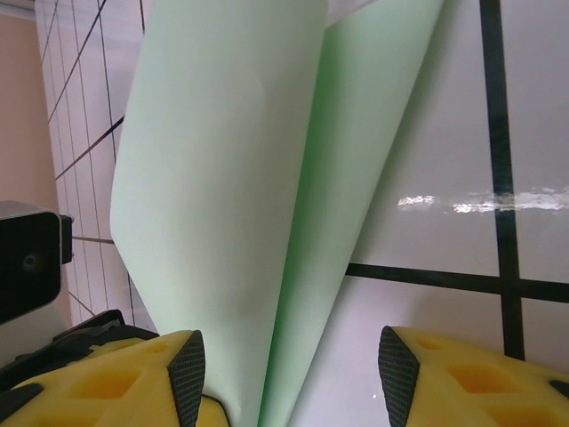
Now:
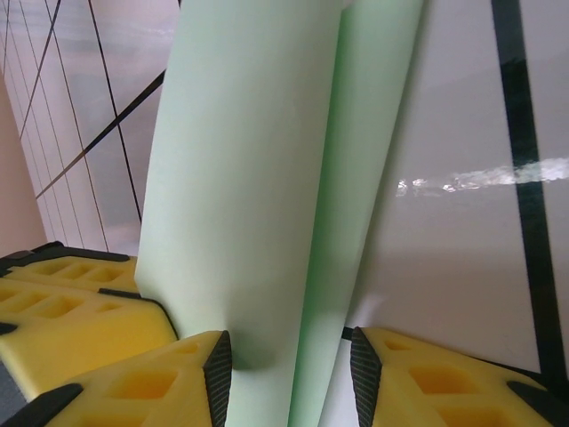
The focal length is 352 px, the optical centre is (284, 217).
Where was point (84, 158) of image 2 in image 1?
[110, 138]
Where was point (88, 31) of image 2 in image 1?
[132, 16]
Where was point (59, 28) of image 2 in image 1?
[104, 15]
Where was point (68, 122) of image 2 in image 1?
[99, 102]
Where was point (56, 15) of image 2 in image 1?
[104, 3]
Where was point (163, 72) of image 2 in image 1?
hidden
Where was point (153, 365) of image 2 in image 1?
on the gripper
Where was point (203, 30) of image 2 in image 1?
out of view
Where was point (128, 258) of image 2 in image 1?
moved
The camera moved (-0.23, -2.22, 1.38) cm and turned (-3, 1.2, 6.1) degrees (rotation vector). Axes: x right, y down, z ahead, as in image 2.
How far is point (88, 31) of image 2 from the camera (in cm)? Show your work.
In image 1: (132, 16)
Lens distortion: small
With the camera's turn undone = (132, 16) rotated by (3, -1.2, -6.1) degrees = (96, 7)
Parallax in y = 7 - 31 = -24 px
Pixels from centre = 7 - 217 = -210 px
Depth = (focal length * move down - pixels from centre * move ahead) / parallax = (352 * (-2.22) - (-210) * 1.38) / (-24) = (-781.44 - (-289.8)) / (-24) = -491.64 / (-24) = 20.5 cm
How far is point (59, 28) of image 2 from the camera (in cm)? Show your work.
In image 1: (104, 15)
Lens distortion: small
With the camera's turn undone = (104, 15) rotated by (3, -1.2, -6.1) degrees = (66, 9)
Parallax in y = 9 - 28 = -19 px
Pixels from centre = 9 - 217 = -208 px
Depth = (focal length * move down - pixels from centre * move ahead) / parallax = (352 * (-2.22) - (-208) * 1.38) / (-19) = (-781.44 - (-287.04)) / (-19) = -494.4 / (-19) = 26.0 cm
